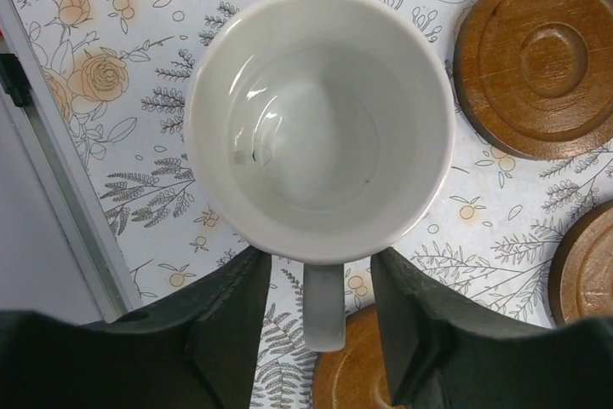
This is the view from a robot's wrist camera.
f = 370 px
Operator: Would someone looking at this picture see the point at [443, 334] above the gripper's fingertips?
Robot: no
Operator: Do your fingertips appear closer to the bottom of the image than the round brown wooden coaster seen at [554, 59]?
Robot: yes
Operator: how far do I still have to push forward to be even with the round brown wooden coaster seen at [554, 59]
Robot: 11.6 centimetres
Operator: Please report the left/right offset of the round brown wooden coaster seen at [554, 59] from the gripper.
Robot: 13.2 centimetres right
